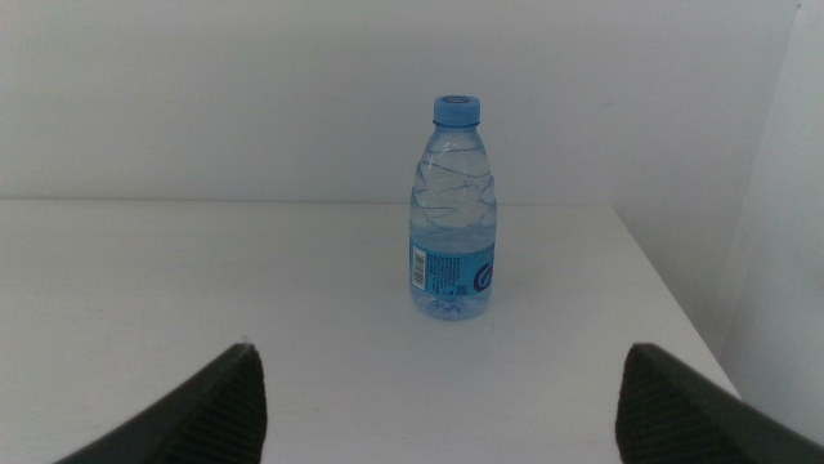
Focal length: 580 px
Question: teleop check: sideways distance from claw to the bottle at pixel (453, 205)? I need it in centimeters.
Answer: 2.1 cm right

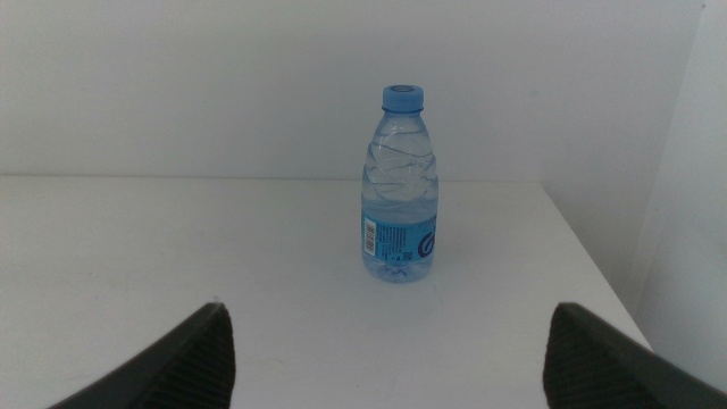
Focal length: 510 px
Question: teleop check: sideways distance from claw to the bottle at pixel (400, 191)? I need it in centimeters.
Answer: 2.2 cm right

